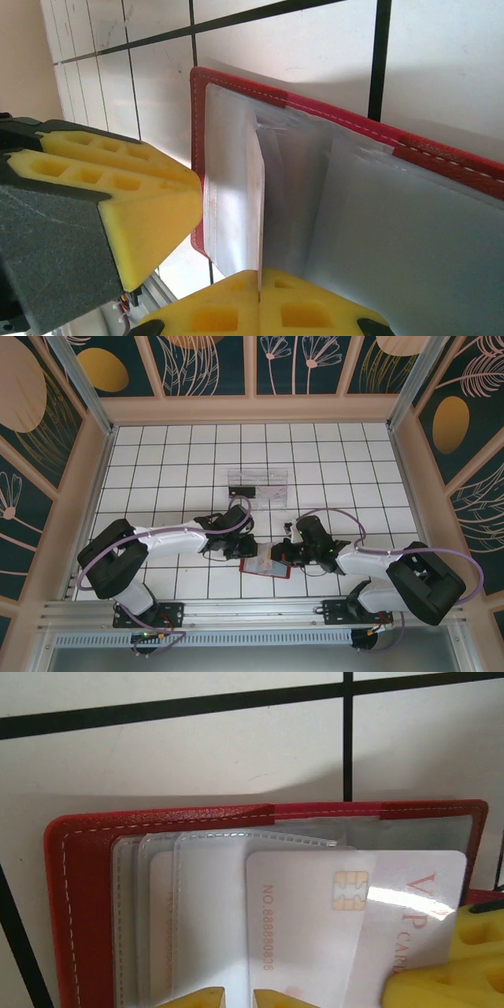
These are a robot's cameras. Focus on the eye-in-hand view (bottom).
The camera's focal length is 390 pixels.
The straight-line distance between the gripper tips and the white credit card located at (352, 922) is 3.7 cm.
